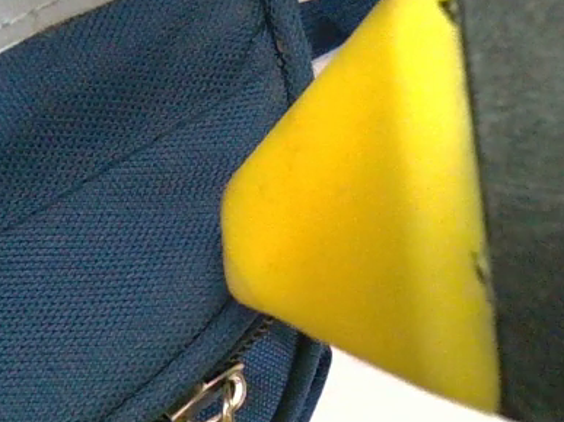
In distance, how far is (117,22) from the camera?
0.276 feet

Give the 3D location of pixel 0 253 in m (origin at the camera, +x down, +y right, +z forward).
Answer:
(0.006, -0.038, 0.073)

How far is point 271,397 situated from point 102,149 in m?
0.050

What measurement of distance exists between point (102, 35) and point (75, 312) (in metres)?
0.040

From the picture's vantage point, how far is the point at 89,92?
0.081m

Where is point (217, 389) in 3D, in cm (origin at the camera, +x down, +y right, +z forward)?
(2.7, -1.0, 8.4)

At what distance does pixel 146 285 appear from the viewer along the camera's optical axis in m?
0.079

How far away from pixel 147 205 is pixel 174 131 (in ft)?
0.044

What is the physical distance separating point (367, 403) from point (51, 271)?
0.576ft

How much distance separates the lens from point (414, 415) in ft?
0.758

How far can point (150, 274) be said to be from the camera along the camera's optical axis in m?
0.080

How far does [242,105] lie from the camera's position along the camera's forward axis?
96 mm

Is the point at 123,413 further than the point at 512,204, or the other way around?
the point at 123,413

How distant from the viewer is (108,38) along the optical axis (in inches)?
3.27

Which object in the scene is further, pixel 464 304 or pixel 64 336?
pixel 64 336

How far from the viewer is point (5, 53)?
7.5cm

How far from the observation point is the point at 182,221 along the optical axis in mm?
85

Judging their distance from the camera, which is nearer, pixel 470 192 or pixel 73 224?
pixel 470 192

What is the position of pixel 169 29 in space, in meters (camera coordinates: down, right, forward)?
(-0.028, -0.017, 0.088)
